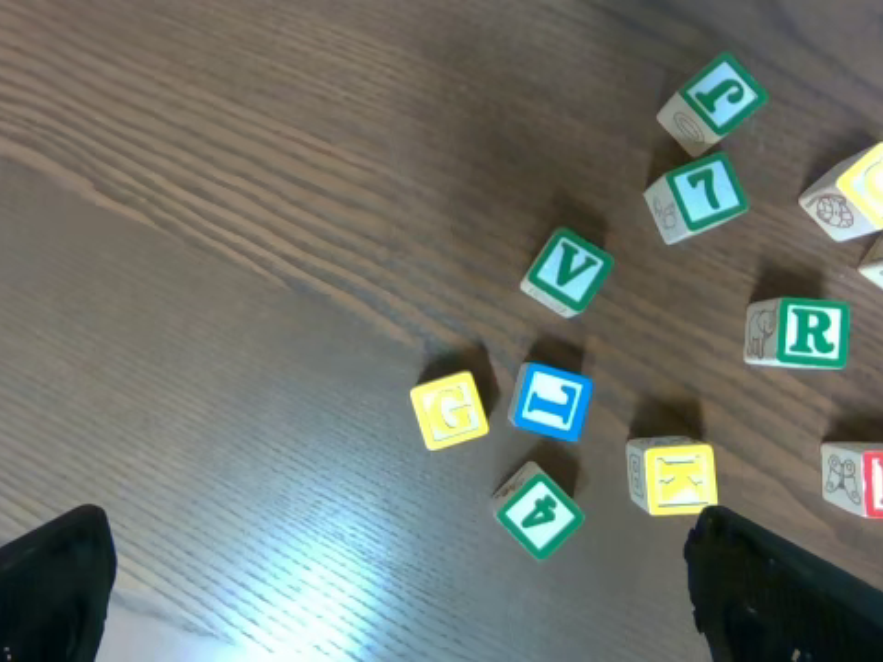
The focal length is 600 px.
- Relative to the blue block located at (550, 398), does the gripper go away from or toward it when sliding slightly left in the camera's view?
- away from
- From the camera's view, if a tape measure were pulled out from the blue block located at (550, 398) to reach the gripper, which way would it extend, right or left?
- left
